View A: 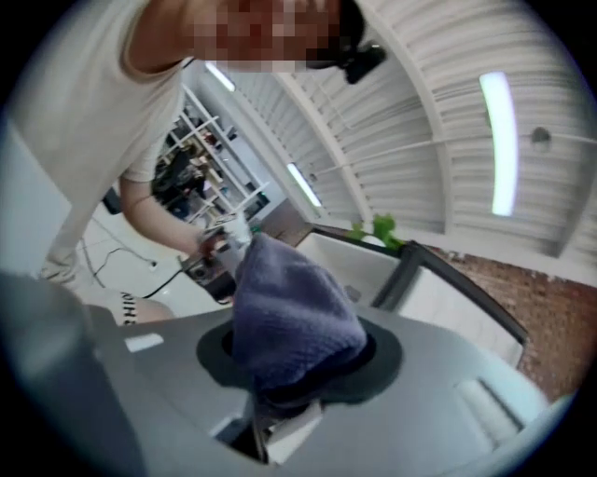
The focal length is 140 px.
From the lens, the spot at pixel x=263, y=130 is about 2.9 m away.
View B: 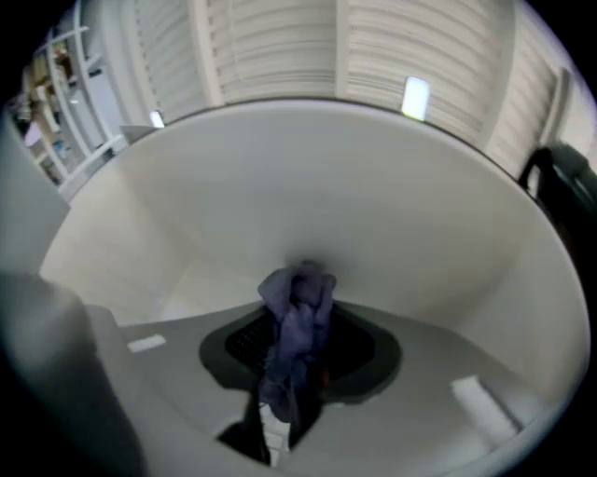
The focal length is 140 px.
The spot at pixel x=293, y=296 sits 0.1 m from the camera.
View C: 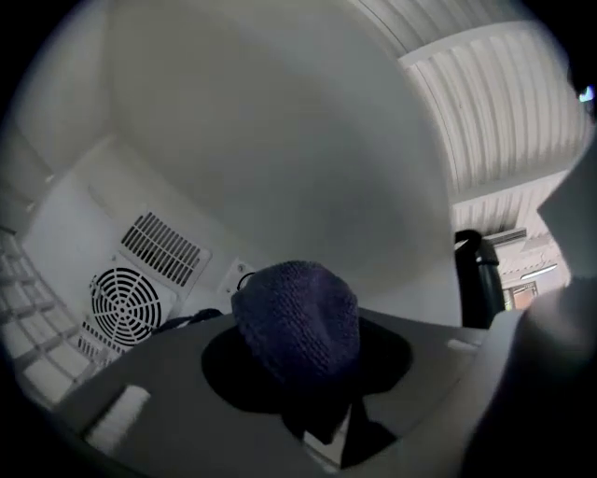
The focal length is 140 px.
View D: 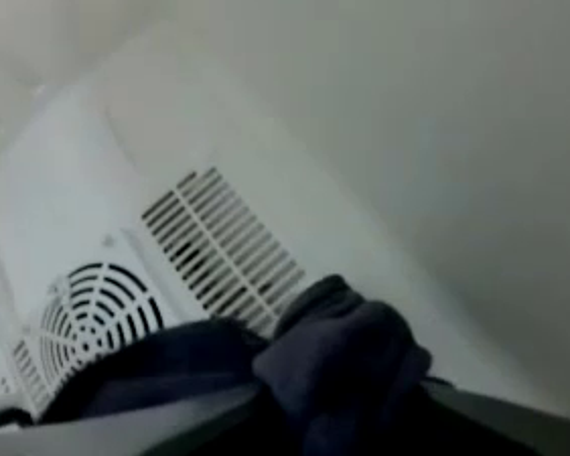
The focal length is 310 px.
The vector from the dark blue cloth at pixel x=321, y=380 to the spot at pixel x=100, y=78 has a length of 0.2 m.
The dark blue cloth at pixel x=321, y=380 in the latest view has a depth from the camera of 0.1 m.
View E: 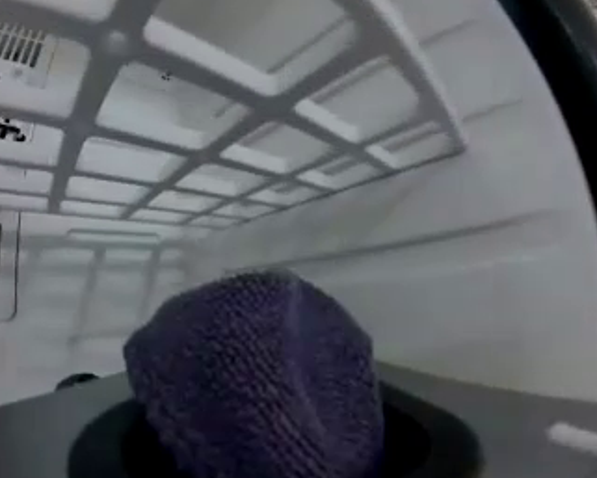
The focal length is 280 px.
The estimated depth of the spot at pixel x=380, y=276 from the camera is 0.1 m.
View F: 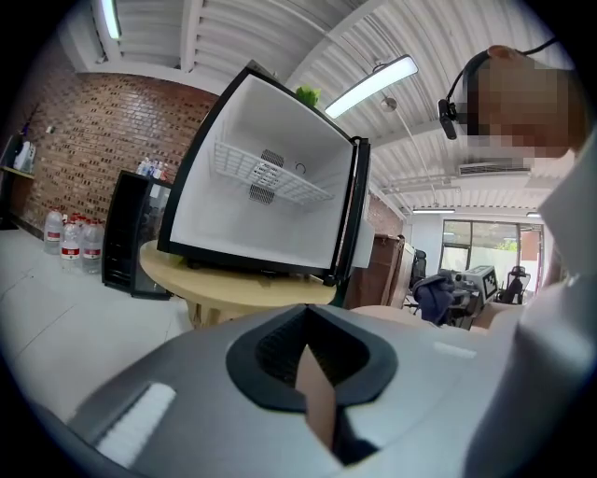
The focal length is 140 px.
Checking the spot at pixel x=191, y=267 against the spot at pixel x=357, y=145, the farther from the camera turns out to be the spot at pixel x=357, y=145.
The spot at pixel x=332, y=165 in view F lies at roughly 0.5 m from the camera.
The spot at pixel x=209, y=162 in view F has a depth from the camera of 0.3 m.
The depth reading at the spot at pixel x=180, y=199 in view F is 0.2 m.
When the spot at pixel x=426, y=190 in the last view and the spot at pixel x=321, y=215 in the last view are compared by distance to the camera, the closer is the spot at pixel x=321, y=215 in the last view.
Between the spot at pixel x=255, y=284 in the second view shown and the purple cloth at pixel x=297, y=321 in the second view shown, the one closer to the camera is the purple cloth at pixel x=297, y=321 in the second view shown.
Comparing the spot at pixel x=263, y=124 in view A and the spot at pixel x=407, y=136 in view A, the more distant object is the spot at pixel x=263, y=124 in view A.
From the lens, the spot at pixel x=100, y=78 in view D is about 0.2 m away.
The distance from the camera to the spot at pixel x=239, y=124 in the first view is 2.9 m.
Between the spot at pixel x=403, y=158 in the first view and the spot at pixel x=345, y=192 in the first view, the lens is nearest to the spot at pixel x=403, y=158 in the first view.
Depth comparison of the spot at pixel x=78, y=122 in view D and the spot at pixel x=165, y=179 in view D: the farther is the spot at pixel x=78, y=122 in view D.
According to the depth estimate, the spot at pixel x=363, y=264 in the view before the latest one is 0.1 m from the camera.
